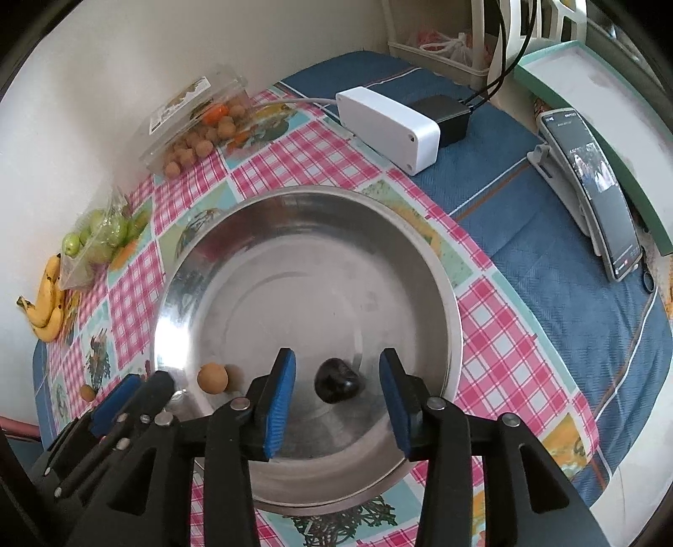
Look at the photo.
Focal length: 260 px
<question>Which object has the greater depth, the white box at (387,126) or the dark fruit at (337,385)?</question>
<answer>The white box, by depth.</answer>
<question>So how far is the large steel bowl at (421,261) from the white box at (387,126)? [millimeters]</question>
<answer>Close to 126 mm.</answer>
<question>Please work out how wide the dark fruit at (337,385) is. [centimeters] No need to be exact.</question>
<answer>It's about 3 cm across.</answer>
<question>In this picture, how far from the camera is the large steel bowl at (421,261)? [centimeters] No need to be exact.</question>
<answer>The large steel bowl at (421,261) sits about 15 cm away.</answer>
